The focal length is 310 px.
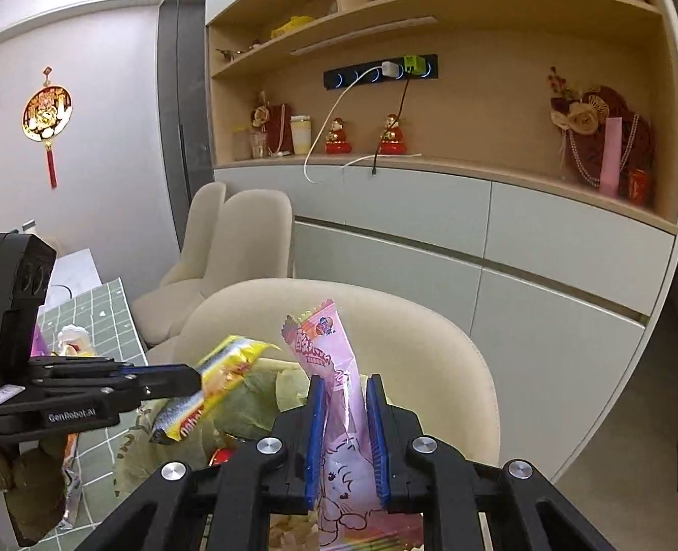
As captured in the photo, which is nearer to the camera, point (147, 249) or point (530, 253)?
point (530, 253)

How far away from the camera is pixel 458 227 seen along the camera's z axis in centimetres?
67.0

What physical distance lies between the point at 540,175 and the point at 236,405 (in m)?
0.81

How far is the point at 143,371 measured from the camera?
0.520ft

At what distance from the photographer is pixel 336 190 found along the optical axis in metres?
0.88

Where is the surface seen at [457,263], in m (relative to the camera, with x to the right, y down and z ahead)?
(0.274, -0.032, 0.695)

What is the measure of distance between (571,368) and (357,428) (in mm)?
702

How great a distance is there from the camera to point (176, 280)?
140.1cm

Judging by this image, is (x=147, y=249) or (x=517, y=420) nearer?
(x=517, y=420)

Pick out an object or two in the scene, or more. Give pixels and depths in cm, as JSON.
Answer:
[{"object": "bag", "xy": [288, 388], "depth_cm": 26.2}, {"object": "yellow wrapper", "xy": [222, 378], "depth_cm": 17.4}, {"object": "pink wrapper", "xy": [328, 367], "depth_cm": 12.0}]

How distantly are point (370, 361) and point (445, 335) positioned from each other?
0.07 meters

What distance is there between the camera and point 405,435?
0.08 m

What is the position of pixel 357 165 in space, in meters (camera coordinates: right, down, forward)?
(0.049, -0.295, 0.805)

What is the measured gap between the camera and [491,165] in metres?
0.77

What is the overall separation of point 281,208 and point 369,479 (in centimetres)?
80.2

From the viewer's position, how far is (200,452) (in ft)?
0.81

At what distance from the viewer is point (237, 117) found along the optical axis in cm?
134.0

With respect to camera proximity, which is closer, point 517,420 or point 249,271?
point 517,420
